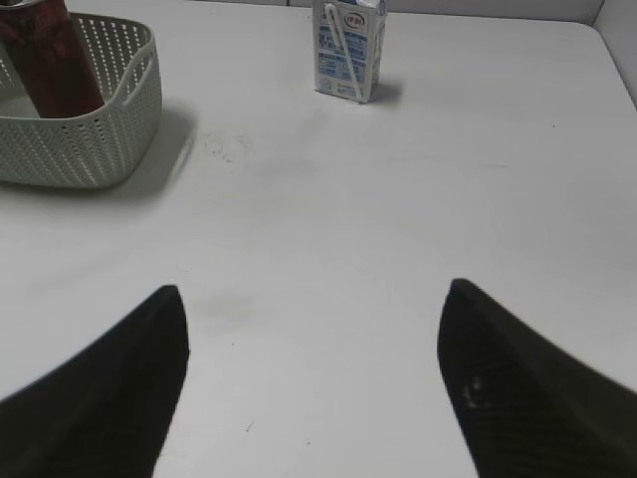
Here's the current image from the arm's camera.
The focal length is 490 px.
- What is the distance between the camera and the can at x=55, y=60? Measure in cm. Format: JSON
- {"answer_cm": 37.3}
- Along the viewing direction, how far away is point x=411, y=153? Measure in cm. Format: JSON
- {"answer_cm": 46.2}
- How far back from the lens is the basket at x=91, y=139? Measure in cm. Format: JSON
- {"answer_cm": 36.8}
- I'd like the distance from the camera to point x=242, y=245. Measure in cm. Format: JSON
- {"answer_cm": 39.4}
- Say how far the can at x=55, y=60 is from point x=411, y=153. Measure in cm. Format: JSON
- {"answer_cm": 30.6}
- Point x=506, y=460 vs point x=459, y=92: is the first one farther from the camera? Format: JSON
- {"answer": false}
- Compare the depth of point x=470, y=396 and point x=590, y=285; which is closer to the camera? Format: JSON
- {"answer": "point x=470, y=396"}
